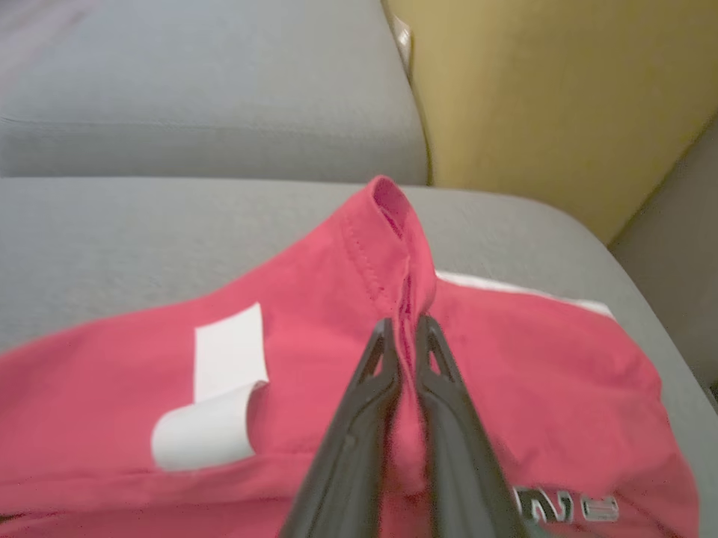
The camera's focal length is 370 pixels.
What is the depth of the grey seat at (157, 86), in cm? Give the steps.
True size ≈ 52.9 cm
Edges: (16, 84), (411, 92)
Size in the image = sqrt((411 - 16)^2 + (92 - 84)^2) = 395 px
Depth = focal length * true size / size in the image = 370 * 52.9 / 395 = 49.6 cm
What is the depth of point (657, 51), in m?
0.34
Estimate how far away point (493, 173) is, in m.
0.46
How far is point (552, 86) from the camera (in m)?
0.37
